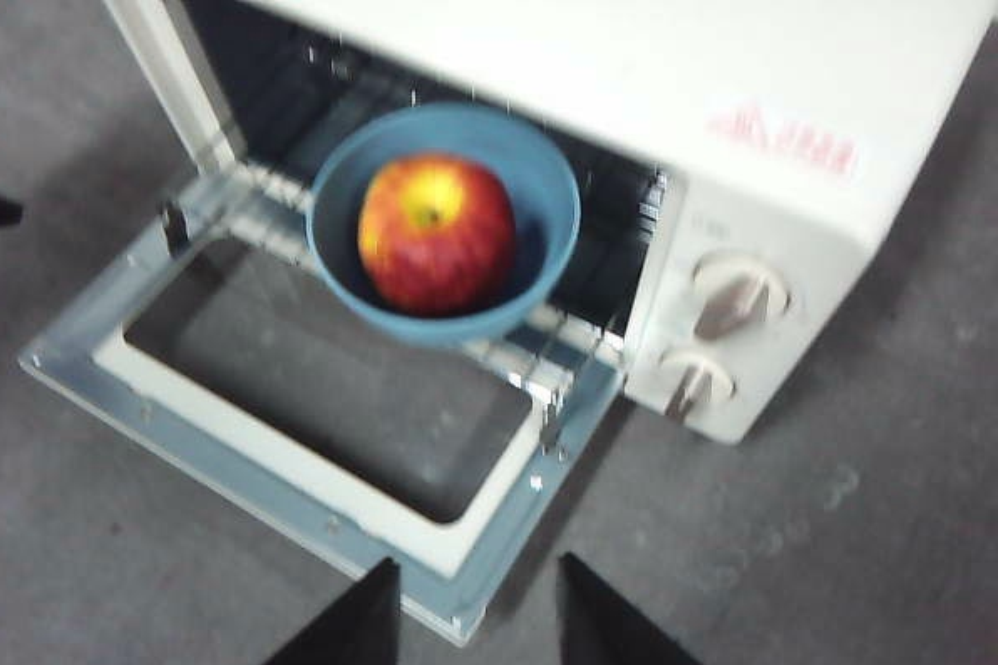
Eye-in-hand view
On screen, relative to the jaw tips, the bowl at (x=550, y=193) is higher.
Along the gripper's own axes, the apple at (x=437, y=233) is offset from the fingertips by 0.7 in left, 0.8 in up and 8.9 in forward.
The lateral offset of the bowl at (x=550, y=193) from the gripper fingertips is 1.3 in right.
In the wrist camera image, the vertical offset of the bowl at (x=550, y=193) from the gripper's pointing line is 1.4 in up.
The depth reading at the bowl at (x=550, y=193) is 13.3 in.
